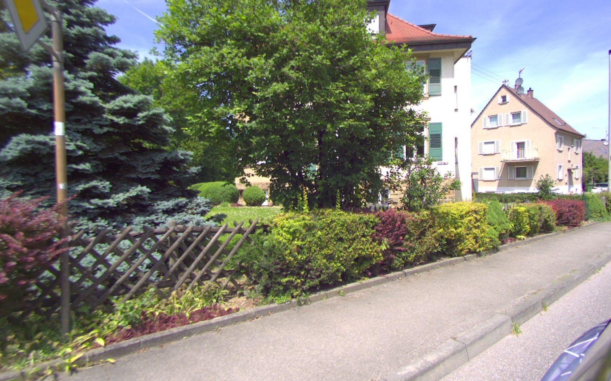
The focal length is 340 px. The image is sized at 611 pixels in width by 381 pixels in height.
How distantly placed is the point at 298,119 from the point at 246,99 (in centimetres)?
72

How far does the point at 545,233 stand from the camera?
29.8 feet

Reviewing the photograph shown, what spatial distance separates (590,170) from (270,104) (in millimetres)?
50254

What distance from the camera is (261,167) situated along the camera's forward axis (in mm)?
5796

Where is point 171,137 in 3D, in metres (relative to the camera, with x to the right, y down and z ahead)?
(-2.09, -0.80, 5.20)

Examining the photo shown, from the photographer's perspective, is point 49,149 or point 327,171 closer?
point 49,149

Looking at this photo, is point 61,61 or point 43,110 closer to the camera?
point 61,61

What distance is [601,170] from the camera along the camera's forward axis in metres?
40.4

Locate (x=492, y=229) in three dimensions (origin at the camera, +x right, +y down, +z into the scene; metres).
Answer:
(3.97, 0.79, 7.14)

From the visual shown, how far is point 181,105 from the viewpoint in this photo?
537cm

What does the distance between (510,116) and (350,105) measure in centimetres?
3718

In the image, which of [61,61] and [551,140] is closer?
[61,61]

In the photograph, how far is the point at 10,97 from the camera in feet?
12.2

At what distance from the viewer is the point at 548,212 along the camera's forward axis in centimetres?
919

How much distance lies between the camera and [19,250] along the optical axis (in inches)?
143

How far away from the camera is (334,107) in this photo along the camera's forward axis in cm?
405

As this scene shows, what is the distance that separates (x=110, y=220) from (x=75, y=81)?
1707mm

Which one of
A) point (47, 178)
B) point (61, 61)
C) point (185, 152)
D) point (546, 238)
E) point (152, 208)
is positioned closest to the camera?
point (61, 61)

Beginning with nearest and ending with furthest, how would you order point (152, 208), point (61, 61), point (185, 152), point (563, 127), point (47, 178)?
point (61, 61), point (47, 178), point (152, 208), point (185, 152), point (563, 127)

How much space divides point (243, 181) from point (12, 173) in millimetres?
2713

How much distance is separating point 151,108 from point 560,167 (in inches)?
1502

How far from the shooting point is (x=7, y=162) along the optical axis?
4.00 meters

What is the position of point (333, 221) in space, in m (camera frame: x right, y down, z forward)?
(0.34, 0.37, 4.14)
